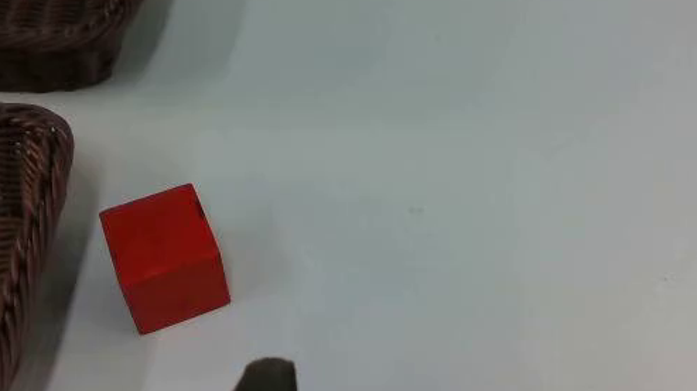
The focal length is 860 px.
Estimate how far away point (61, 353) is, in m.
0.436
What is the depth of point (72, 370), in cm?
43.0
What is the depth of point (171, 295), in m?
0.423
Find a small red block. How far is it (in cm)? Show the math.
Location: (159, 236)
Opposite edges: (145, 198), (185, 317)
Size in pixels = sqrt((185 - 145)^2 + (317 - 198)^2) = 126 px
Physical size: about 6.4 cm
Depth = focal length * physical size / size in pixels = 860 * 6.4 / 126 = 43.7 cm
